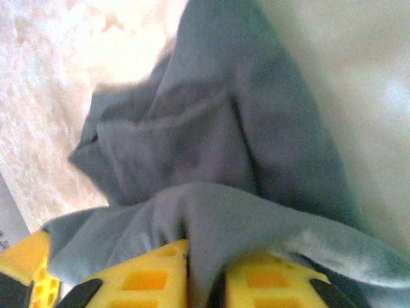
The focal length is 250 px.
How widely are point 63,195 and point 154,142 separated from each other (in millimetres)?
249

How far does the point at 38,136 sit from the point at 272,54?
1.112 ft

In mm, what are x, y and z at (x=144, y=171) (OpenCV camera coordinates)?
(-48, 11, 200)

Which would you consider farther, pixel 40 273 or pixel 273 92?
pixel 40 273

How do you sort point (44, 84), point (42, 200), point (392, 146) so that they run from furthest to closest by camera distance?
1. point (42, 200)
2. point (44, 84)
3. point (392, 146)

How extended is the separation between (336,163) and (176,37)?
0.107 meters

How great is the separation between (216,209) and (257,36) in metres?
0.083

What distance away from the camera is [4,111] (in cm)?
38.3

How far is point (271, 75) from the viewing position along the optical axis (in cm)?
11.8

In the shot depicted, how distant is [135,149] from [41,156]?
0.237 m

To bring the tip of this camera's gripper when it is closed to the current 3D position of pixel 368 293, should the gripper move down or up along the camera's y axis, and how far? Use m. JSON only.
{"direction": "down", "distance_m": 0.028}

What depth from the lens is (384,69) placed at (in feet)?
0.333

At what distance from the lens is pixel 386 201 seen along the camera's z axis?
11.7 centimetres

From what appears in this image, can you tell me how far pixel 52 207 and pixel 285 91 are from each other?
1.376 feet

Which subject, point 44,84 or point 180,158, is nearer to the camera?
point 180,158

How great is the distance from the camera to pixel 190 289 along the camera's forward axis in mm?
65

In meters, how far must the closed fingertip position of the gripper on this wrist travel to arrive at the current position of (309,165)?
0.062

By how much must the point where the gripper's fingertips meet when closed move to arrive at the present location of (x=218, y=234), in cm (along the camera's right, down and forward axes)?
(0.3, -1.3, -2.0)

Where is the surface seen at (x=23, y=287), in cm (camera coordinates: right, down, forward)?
(-12.8, 9.2, 17.6)

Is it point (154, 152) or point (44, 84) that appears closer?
point (154, 152)

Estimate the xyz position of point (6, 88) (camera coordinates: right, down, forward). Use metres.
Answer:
(-0.279, -0.095, 0.349)

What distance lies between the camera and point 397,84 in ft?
0.329

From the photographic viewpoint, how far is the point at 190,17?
132mm

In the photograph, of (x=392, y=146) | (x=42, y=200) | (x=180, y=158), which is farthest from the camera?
(x=42, y=200)

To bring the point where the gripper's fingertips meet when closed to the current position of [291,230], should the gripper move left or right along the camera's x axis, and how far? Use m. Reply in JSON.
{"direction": "right", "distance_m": 0.027}

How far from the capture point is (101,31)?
0.193m

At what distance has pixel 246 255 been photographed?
75 millimetres
